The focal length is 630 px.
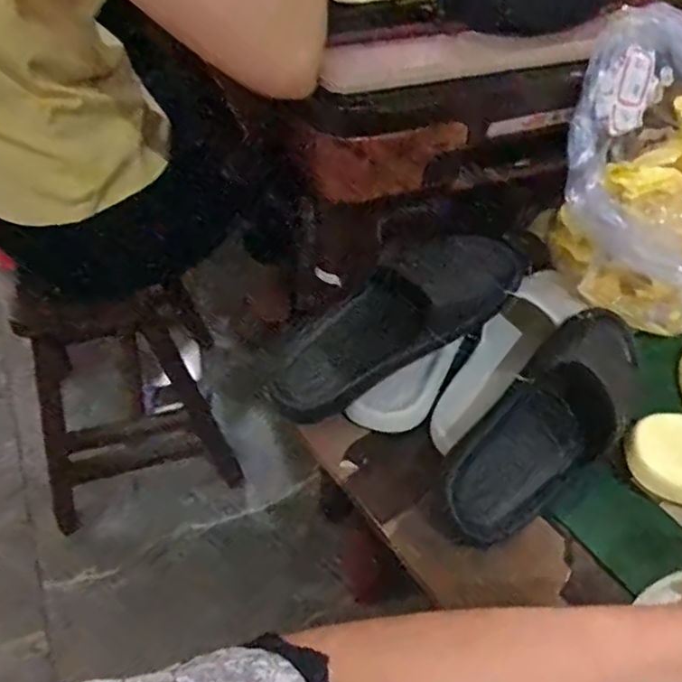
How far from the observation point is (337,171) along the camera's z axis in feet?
1.872

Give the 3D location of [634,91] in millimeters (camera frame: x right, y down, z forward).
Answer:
(300, -255, 613)

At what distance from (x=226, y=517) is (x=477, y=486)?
727mm

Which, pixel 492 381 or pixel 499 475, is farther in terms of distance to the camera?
pixel 492 381

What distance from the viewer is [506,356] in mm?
637

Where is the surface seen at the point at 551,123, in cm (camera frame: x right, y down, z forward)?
(22.1, -22.8, 63.7)

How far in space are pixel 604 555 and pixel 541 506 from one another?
0.207ft

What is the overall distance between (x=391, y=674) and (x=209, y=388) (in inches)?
36.93

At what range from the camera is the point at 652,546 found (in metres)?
0.500

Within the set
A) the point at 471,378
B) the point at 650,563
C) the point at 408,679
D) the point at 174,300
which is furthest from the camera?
the point at 174,300

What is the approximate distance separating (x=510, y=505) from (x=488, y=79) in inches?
15.12

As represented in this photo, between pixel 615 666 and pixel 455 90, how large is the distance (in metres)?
0.467

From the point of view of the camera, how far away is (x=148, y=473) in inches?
43.46

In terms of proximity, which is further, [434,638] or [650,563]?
[650,563]

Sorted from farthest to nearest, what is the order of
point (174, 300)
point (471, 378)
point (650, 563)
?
point (174, 300) > point (471, 378) > point (650, 563)

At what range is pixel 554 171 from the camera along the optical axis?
67.2cm

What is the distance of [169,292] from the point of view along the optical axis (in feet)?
3.421

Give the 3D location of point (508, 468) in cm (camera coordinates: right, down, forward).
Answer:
(14.0, 10.6, 51.7)

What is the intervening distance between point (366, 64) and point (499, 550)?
0.447 m

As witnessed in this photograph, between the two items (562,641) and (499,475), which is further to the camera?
(499,475)

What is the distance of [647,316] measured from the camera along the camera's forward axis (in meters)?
0.642

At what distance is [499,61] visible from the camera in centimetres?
61.2

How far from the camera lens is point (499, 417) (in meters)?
0.524
